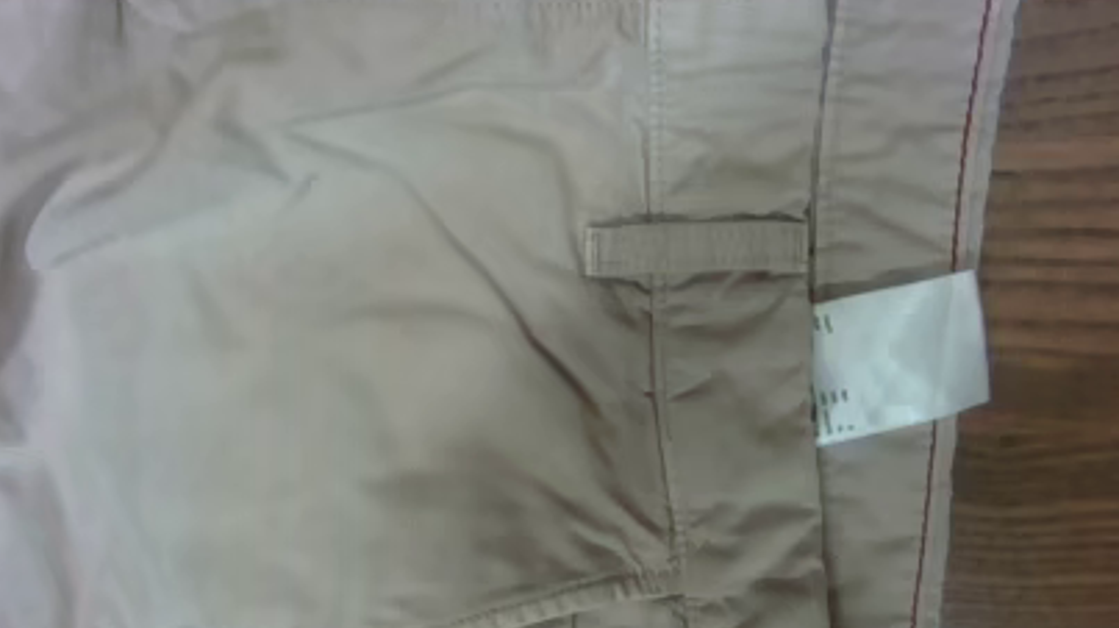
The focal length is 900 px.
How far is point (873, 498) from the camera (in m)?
0.245
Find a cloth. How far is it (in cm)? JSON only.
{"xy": [273, 243], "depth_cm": 26.4}
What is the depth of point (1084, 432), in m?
0.228
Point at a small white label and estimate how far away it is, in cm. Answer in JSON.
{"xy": [901, 373], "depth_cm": 23.4}
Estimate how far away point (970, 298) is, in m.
0.225
